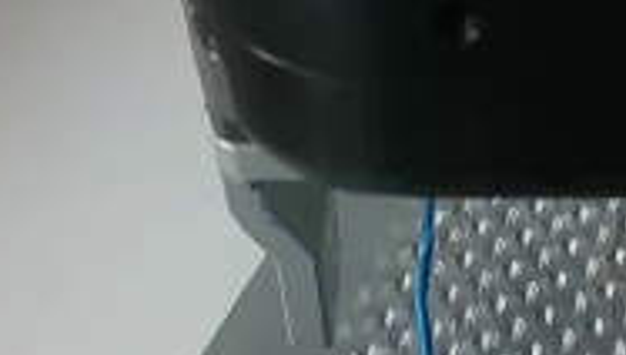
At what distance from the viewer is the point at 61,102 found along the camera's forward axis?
5.791 ft

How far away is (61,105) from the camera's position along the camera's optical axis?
69.30 inches

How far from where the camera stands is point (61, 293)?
1467 millimetres

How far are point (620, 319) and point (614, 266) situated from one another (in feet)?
0.10

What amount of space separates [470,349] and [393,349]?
29 millimetres

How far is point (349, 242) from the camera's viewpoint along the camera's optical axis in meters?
0.44

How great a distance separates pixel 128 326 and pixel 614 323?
1103mm

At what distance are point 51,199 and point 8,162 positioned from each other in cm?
12.1

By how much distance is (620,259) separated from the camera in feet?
1.34

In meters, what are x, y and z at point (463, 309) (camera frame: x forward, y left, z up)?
(0.396, -0.059, -0.052)

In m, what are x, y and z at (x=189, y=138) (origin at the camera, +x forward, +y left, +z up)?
(1.660, 0.194, 0.059)

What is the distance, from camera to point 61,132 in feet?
5.62

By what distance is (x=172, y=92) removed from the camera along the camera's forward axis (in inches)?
68.78

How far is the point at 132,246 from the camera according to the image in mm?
1518

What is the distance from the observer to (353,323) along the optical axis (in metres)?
0.40

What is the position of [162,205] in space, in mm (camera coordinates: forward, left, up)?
(1564, 223, -44)

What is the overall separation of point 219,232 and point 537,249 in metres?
1.12
